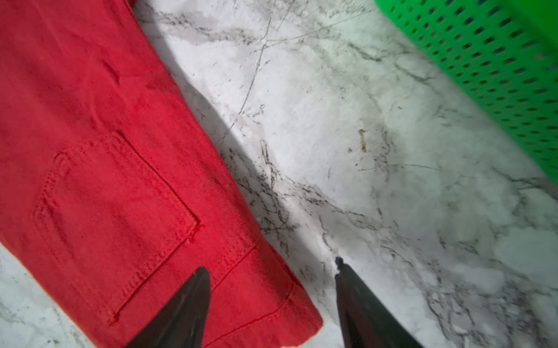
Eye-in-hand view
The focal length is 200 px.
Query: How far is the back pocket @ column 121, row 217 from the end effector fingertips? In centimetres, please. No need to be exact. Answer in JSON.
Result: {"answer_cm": 14}
